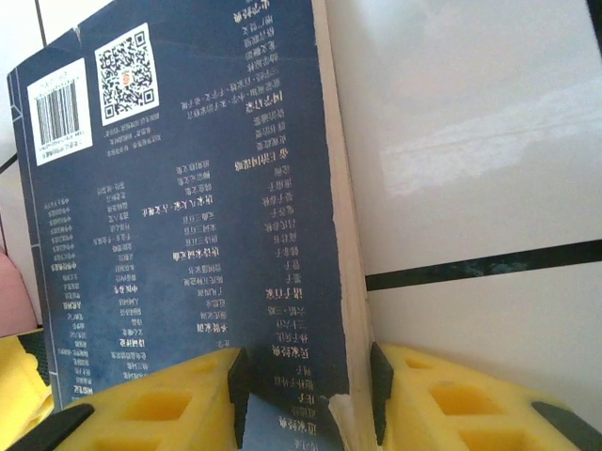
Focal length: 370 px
Roughly how far is the point at x=440, y=93 from the point at x=167, y=56 in the actual scene?
Answer:
75 millimeters
Estimate how far from the lens the point at x=440, y=93 is.
Answer:
80 millimeters
camera to the point at x=322, y=151 distance pls
Answer:
85 millimeters
The point at x=79, y=44 farther than the point at x=561, y=334 by?
Answer:
52 millimeters
From this vantage point, how far off is the point at x=167, y=56?
Answer:
105 millimeters
Any idea how far the point at x=79, y=44 is from the point at x=480, y=76?
Answer:
124 millimeters
Which of these two is further from the camera: the point at x=480, y=76, the point at x=226, y=287?
Answer:
the point at x=226, y=287
